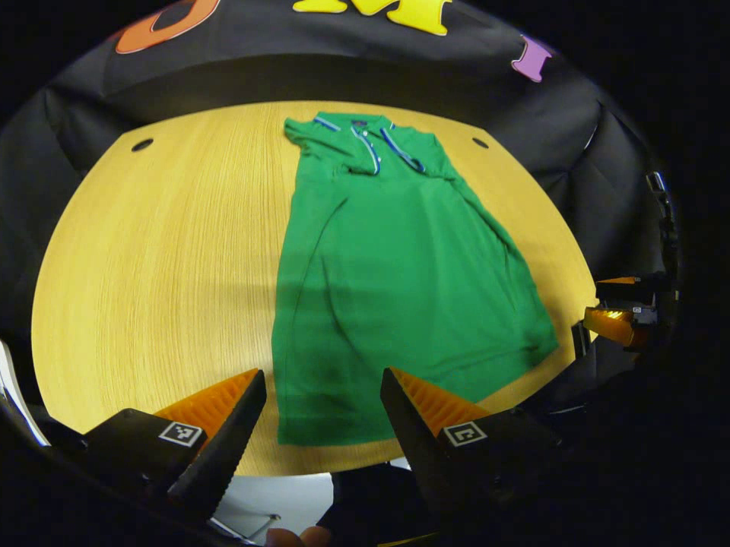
1. Which is the far one, the surface at (350, 157) or the table near (163, 259)?
the surface at (350, 157)
2. How long would a straight line from the shirt near (407, 281) to the surface at (197, 274) be, in cm?
22.7 cm
3. Camera distance of the shirt near (407, 281), in cm?
26.2 cm
4. Tell me the distance between the camera and the surface at (138, 240). [cm]
20.9 cm
5. What's the camera depth reading for the surface at (459, 384), in cm?
22.4 cm
6. Depth-wise, the surface at (181, 358) or the surface at (369, 120): which comes first?
the surface at (181, 358)
7. How far off is the surface at (197, 274) from whoever took this picture, in cm?
21.2 cm
